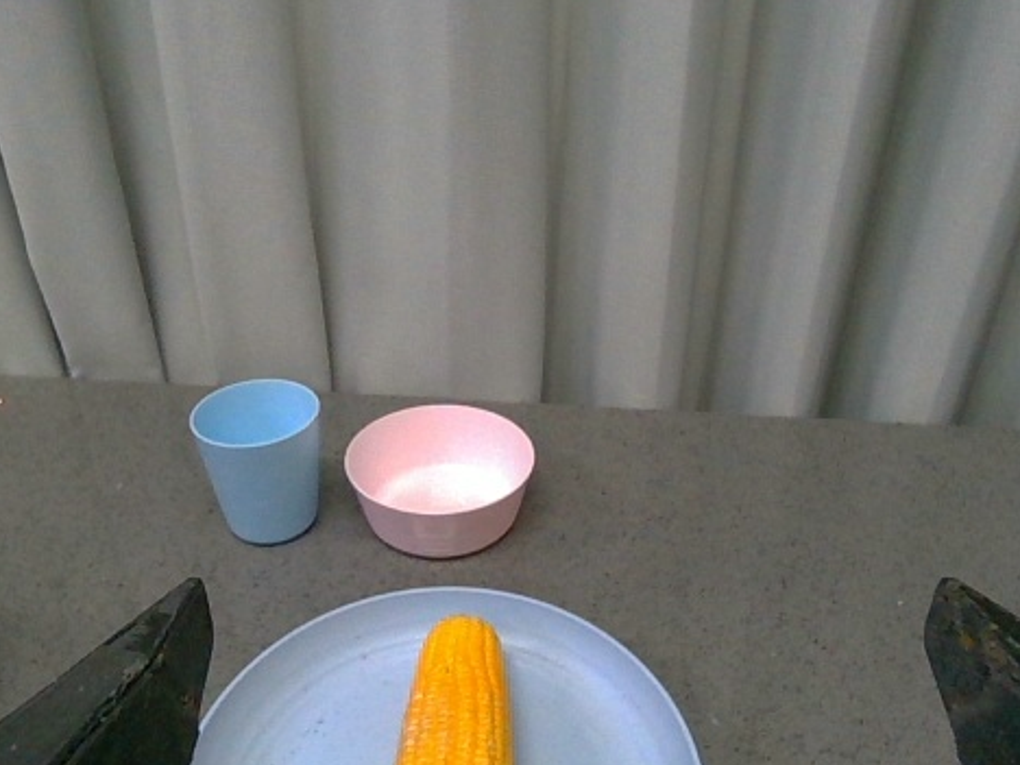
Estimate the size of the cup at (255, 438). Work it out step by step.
Actual size: about 10.6 cm
Edge pixels: (255, 380), (255, 543)
Apparent size = 543 - 380 = 163 px
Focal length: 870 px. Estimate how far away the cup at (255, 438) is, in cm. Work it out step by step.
Distance = focal length * actual size / apparent size = 870 * 10.6 / 163 = 56.6 cm
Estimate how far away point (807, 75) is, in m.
0.574
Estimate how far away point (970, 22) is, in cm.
54.7
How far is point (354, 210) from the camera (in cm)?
63.7
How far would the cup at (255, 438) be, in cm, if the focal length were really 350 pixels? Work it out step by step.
Distance = focal length * actual size / apparent size = 350 * 10.6 / 163 = 22.8 cm
